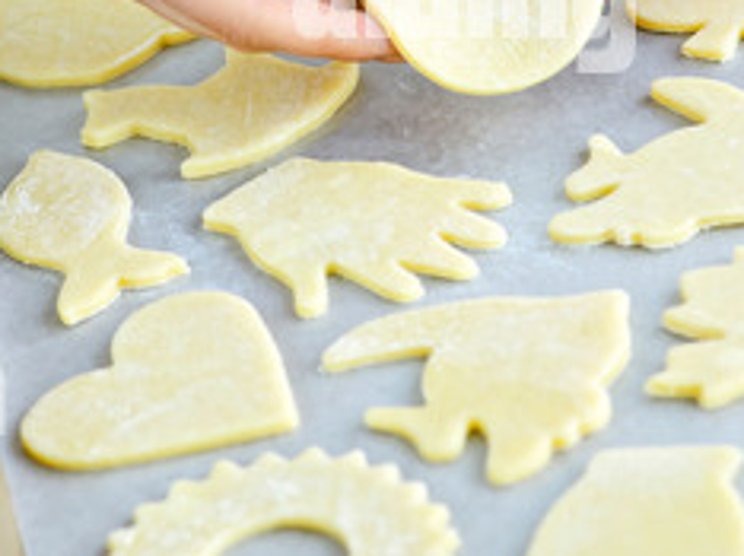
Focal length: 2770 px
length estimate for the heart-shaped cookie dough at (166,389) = 6.9 cm.
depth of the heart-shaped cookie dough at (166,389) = 72.0 cm.
